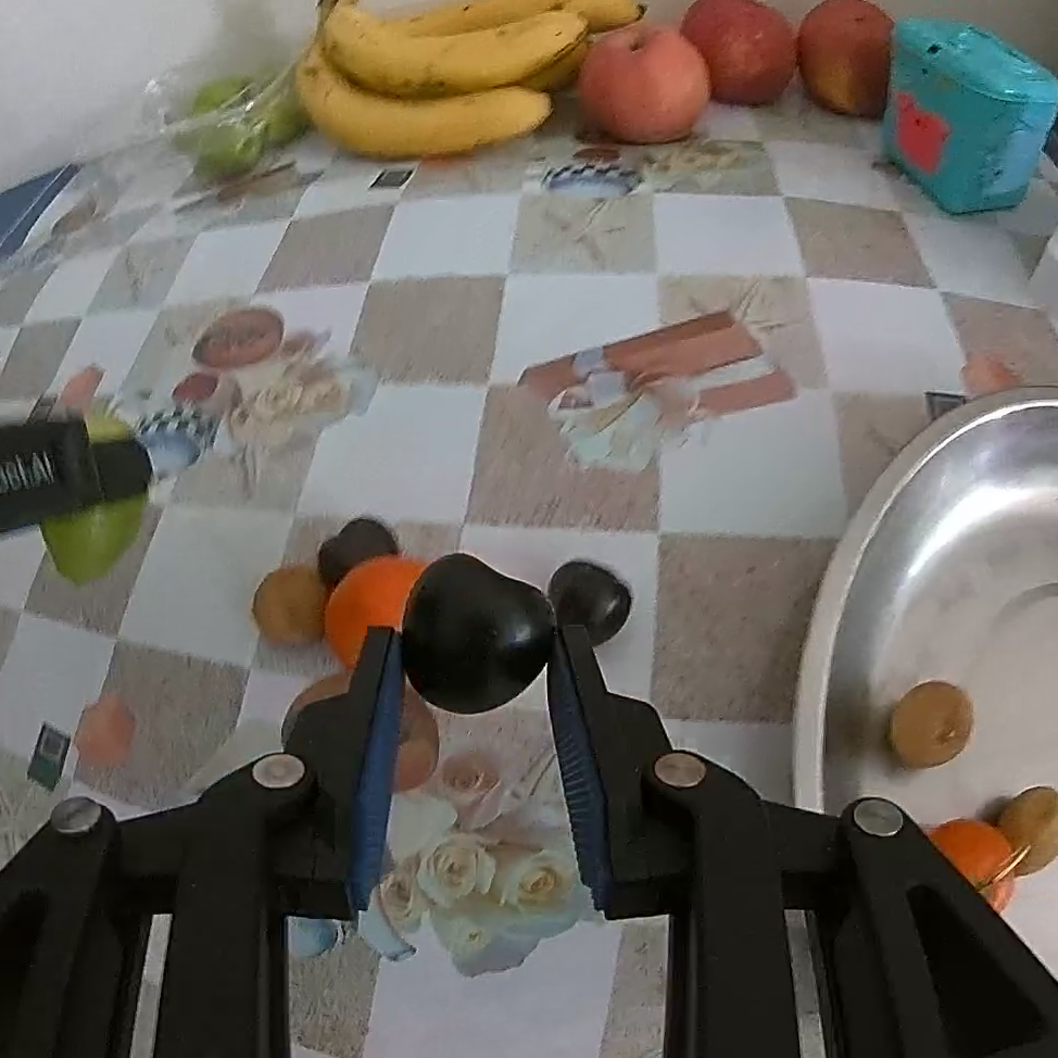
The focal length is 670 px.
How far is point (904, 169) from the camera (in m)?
0.279
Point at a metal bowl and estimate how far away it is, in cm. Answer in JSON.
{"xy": [1005, 599], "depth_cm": 16.6}
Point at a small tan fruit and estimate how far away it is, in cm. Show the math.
Position in the image: (287, 599)
Edge pixels: (285, 643), (292, 564)
Apparent size = √((292 - 285)² + (643 - 564)²) = 79 px
Physical size ≈ 2.6 cm
Distance = focal length · physical size / apparent size = 670 · 2.6 / 79 = 22.1 cm
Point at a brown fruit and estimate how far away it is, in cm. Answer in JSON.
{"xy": [933, 716], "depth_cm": 13.9}
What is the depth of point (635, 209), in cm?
29.6
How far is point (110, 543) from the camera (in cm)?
17.7
